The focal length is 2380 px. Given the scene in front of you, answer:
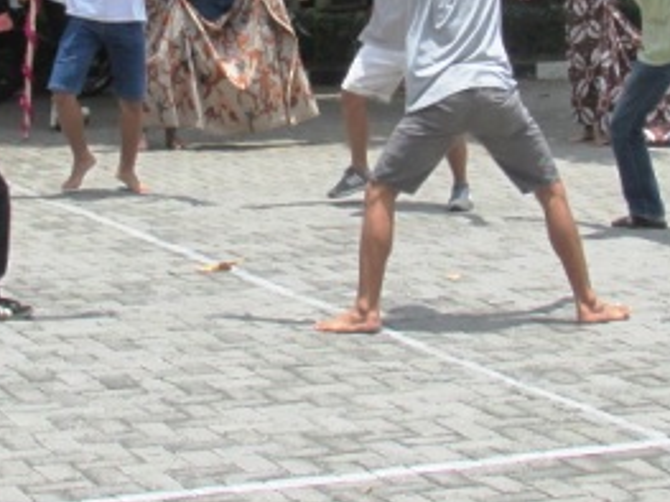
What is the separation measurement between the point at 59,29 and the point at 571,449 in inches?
446

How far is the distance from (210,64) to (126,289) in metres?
4.77

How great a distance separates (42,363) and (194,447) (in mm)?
1351

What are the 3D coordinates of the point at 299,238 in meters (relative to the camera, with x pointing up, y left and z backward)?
(0.06, 0.17, -11.32)

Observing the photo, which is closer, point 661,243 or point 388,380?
point 388,380

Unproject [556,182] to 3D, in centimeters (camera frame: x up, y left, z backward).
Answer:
(26, -85, -914)

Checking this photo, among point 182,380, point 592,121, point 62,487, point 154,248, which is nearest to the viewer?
point 62,487

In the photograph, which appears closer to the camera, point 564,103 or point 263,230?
point 263,230

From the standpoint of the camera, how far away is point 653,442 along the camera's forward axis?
24.2 ft

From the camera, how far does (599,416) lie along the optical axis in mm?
7720

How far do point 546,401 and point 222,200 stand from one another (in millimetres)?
4875

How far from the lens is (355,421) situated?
7689mm

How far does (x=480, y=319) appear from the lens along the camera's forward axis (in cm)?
934

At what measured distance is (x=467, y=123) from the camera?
9005 millimetres

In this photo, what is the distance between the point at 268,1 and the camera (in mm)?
14850

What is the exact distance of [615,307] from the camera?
30.6 feet

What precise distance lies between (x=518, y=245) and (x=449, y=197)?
4.53ft

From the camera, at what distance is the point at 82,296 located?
9810mm

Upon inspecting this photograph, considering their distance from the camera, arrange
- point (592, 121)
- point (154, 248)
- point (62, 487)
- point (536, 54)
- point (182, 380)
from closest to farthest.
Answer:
1. point (62, 487)
2. point (182, 380)
3. point (154, 248)
4. point (592, 121)
5. point (536, 54)

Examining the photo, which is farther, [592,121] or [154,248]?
[592,121]

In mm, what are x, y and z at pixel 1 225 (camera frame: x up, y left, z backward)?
(99, 1304, -9304)

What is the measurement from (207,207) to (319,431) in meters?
4.84

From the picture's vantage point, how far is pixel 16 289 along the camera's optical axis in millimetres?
9977
